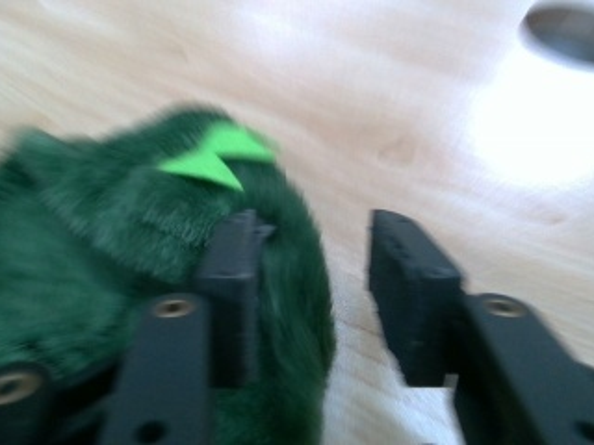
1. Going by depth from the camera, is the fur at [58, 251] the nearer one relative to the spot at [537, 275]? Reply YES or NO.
YES
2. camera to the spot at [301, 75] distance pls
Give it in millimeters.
204 mm
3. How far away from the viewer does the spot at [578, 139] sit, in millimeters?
176 mm
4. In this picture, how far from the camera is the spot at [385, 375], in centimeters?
13.1 cm
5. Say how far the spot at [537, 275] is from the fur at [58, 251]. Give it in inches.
6.3 in
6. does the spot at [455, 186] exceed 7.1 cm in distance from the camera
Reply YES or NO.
YES
